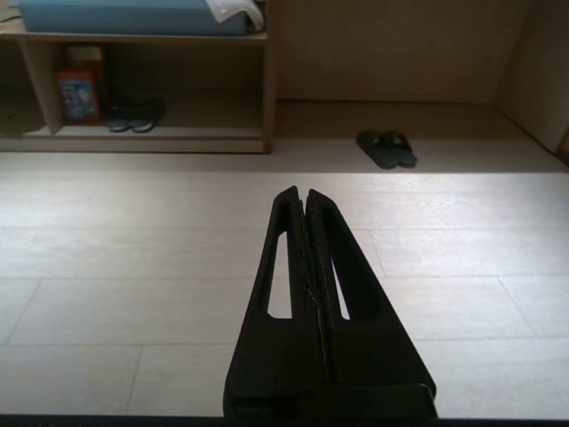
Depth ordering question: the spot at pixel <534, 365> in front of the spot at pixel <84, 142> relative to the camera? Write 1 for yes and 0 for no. 1
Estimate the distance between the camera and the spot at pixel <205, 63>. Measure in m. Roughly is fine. About 1.7 meters
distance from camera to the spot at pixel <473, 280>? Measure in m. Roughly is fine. About 1.0 meters
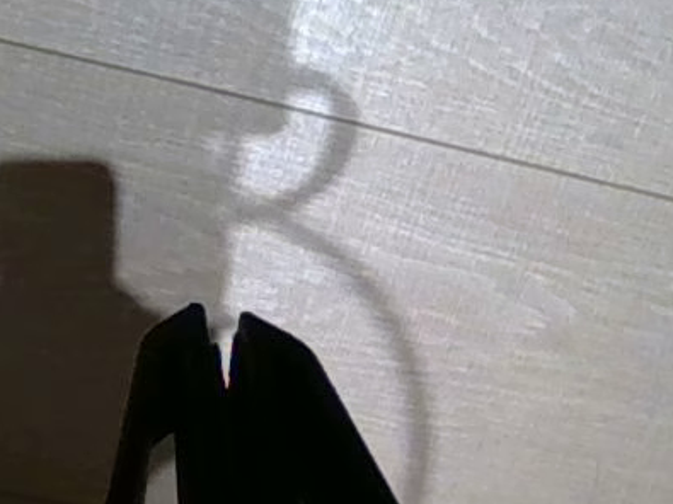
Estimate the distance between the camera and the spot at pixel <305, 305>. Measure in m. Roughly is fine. About 0.5 meters
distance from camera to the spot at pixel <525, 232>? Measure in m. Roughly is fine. About 0.5 meters
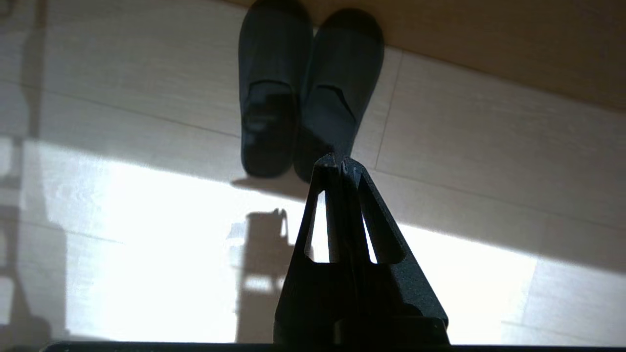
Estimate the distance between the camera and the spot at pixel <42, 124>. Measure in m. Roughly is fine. About 0.5 meters
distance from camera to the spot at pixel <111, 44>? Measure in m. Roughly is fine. About 0.5 meters
